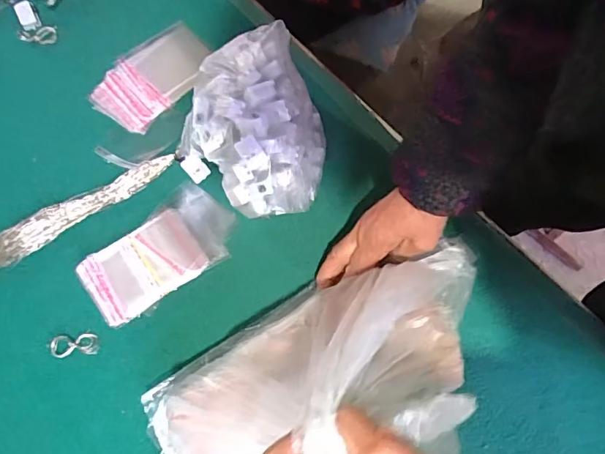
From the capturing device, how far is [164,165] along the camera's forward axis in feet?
1.623

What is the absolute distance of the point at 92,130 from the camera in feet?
1.694

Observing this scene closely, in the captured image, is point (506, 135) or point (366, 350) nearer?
point (366, 350)

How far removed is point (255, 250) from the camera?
495 millimetres

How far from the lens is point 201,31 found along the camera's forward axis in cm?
54.5

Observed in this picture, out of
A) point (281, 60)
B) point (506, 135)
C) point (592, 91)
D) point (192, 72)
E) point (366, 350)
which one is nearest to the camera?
point (592, 91)

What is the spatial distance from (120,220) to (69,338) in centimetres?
12.5

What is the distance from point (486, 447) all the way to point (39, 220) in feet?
1.617

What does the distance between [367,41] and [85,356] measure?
75.7cm

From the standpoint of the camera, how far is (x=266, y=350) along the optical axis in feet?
1.270

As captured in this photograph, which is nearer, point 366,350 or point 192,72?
point 366,350

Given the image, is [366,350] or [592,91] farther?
[366,350]

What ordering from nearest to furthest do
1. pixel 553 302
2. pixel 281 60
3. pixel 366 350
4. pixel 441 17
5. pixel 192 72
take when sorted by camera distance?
pixel 366 350 → pixel 281 60 → pixel 553 302 → pixel 192 72 → pixel 441 17

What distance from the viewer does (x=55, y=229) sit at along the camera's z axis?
47.3 cm

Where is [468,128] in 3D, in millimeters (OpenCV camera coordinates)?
(127, -76, 358)

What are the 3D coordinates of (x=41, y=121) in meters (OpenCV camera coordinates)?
(-0.293, -0.119, 0.522)

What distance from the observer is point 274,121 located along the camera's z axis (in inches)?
16.51

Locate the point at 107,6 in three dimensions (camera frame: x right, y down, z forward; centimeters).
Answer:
(-22.9, -25.9, 54.6)

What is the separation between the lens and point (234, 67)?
0.415 metres

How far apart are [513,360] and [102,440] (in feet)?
1.339

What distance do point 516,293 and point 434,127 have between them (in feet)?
0.724

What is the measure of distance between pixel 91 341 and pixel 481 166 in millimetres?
393

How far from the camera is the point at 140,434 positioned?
44.2 cm
